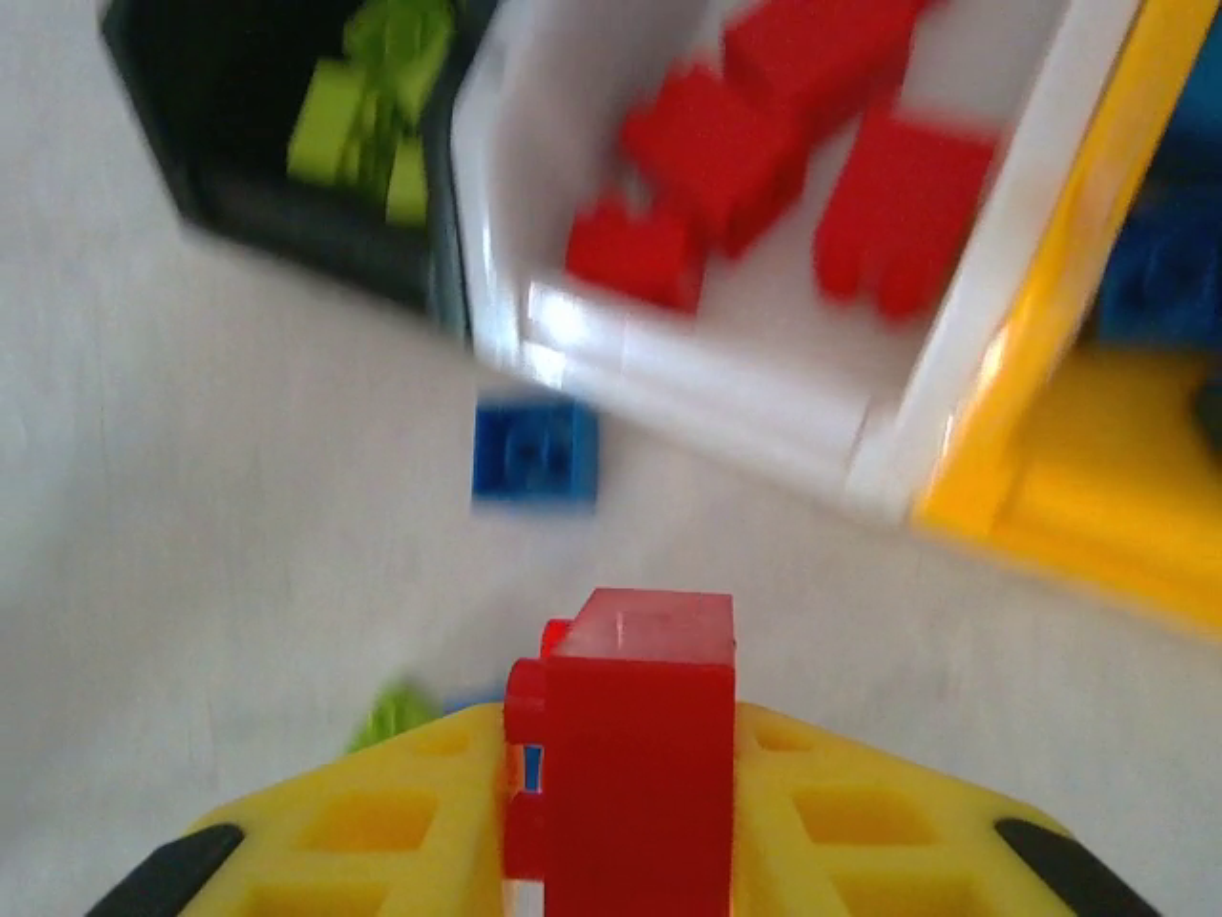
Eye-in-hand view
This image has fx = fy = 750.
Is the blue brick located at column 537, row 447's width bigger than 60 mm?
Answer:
No.
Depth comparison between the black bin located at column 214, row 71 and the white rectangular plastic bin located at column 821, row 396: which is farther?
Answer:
black bin
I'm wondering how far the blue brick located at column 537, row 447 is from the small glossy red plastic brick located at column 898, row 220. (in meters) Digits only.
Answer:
0.109
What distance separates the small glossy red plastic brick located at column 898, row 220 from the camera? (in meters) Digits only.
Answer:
0.177
